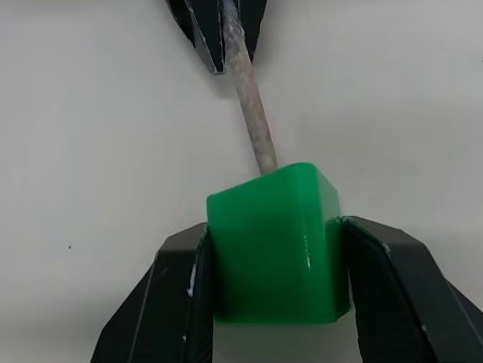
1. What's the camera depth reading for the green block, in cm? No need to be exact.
8
